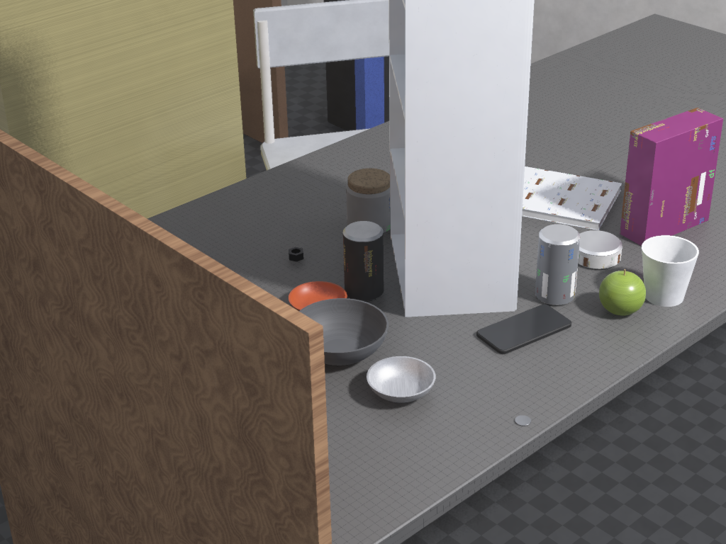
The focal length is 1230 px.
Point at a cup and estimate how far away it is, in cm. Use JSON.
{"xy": [667, 268], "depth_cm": 197.3}
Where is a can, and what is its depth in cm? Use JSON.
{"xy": [364, 261], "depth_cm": 200.6}
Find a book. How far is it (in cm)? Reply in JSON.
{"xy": [568, 197], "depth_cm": 231.9}
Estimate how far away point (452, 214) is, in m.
1.917
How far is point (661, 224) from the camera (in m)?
2.188
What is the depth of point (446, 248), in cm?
194.8
